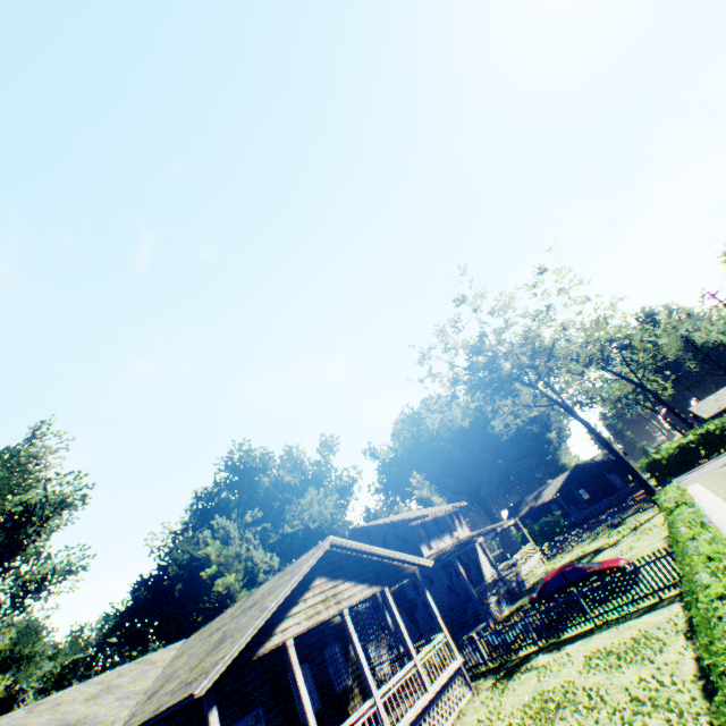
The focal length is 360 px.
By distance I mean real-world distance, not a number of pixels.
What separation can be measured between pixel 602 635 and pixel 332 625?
11269 mm

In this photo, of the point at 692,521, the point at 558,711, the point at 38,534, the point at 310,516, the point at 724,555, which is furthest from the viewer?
the point at 310,516

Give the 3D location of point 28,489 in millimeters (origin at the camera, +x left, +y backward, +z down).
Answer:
(29392, -31938, 11128)

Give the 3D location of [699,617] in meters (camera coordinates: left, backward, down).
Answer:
(-5.69, -6.14, 4.31)

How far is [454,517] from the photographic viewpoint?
3778 cm

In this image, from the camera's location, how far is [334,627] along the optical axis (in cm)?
1728

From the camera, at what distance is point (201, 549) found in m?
39.1

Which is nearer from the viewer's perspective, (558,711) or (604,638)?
(558,711)

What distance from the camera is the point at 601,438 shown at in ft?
102

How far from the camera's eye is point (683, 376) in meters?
79.2

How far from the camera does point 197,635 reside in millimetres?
15344

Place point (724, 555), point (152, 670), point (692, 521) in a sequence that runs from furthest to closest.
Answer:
point (152, 670) → point (692, 521) → point (724, 555)

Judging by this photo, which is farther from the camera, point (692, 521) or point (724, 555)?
point (692, 521)

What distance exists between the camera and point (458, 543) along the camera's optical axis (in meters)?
28.4

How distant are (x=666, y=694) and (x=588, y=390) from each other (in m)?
29.2

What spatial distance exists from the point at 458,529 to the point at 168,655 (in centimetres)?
2865

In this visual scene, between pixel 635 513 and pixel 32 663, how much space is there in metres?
77.0

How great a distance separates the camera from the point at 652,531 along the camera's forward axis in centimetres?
2291

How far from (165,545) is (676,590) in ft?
182

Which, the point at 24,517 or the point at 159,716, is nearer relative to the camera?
the point at 159,716

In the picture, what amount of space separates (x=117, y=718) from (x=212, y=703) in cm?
494

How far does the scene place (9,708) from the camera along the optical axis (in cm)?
4594

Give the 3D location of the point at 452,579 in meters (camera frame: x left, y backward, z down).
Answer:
(-7.46, -30.42, 18.11)
